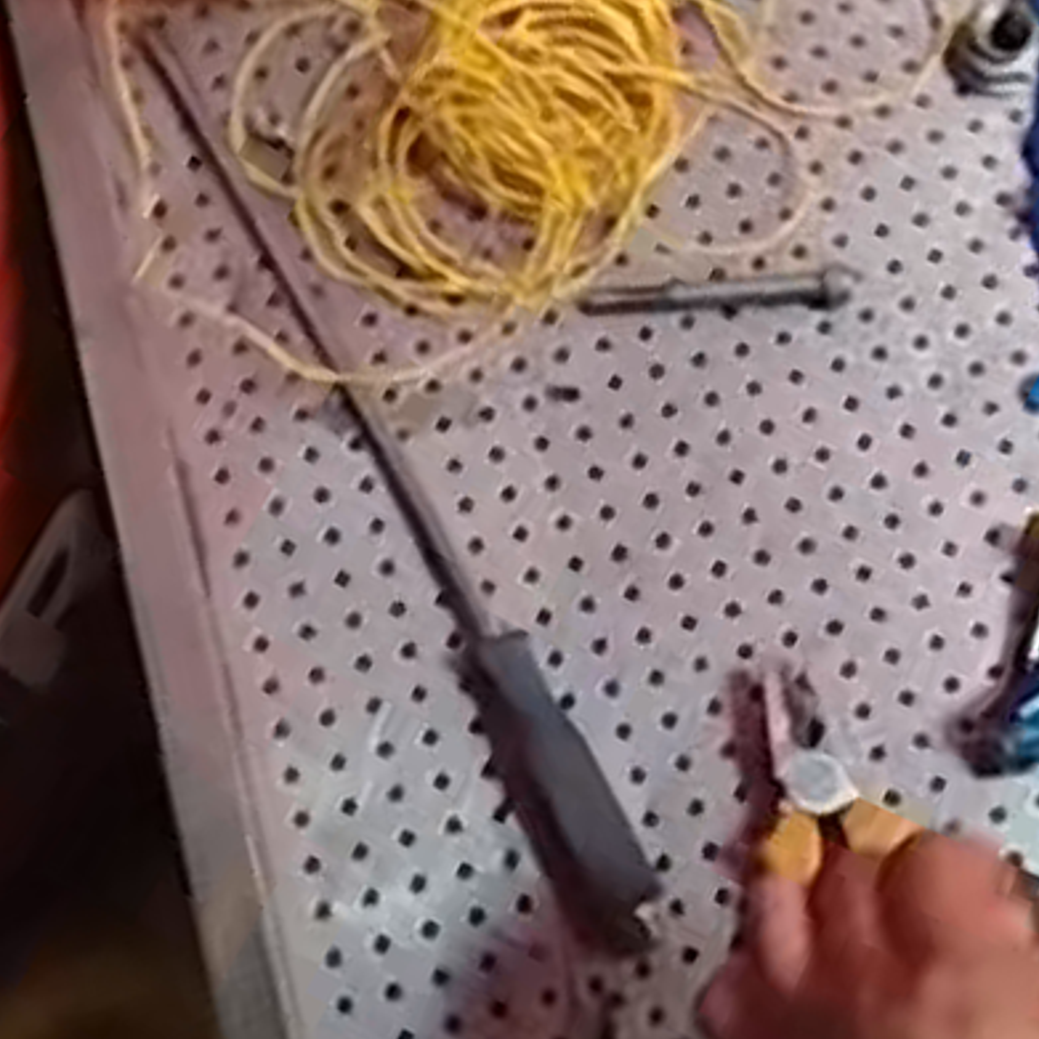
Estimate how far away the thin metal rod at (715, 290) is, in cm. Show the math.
Opposite edges: (579, 304), (851, 288)
Physical size ≈ 10.2 cm
Size in pixels = √((851 - 579)² + (304 - 288)²) = 272 px
Focal length ≈ 1920 px
Depth = focal length · physical size / size in pixels = 1920 · 10.2 / 272 = 72.0 cm
